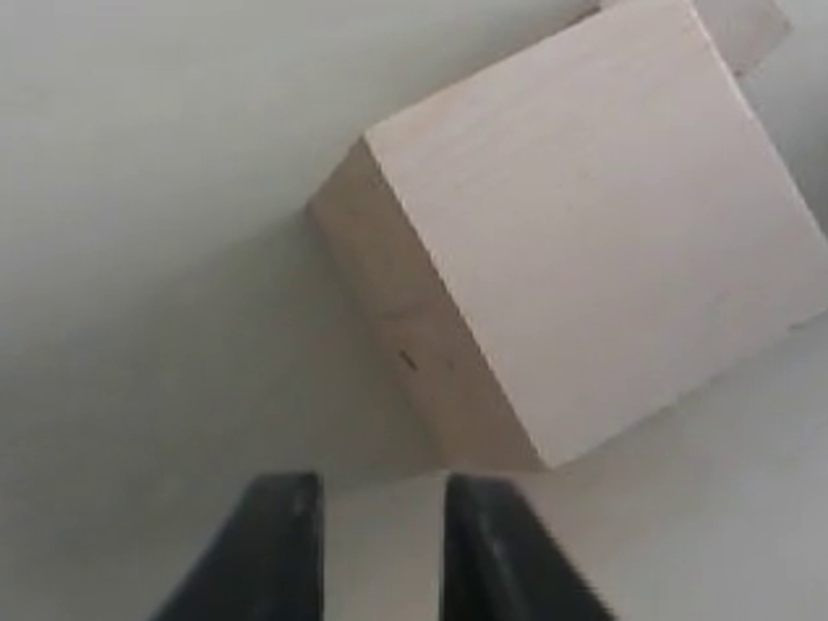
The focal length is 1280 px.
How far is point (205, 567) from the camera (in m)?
0.096
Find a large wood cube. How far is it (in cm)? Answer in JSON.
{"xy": [578, 233], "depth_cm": 26.1}
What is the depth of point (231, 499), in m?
0.314
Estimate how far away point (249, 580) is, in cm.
9.4
